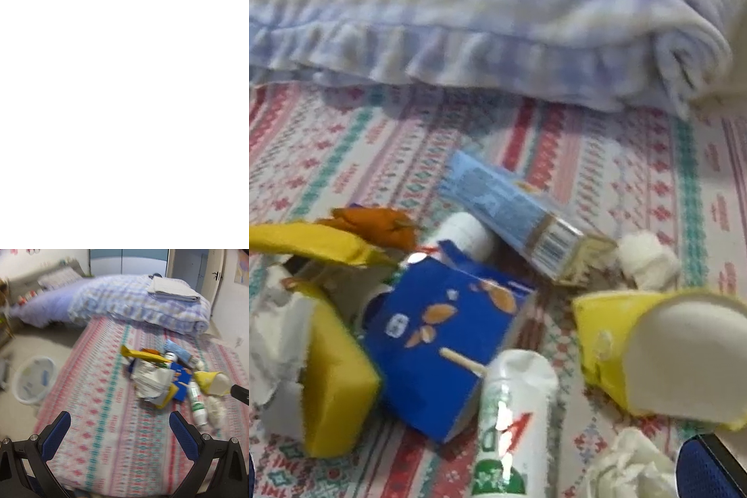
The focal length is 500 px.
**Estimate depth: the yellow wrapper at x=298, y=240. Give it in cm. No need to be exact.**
28 cm

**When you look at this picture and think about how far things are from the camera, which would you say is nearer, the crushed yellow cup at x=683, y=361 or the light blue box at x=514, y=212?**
The crushed yellow cup

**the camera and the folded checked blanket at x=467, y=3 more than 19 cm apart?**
Yes

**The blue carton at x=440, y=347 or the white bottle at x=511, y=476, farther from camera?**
The blue carton

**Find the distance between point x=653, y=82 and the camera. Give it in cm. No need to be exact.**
40 cm

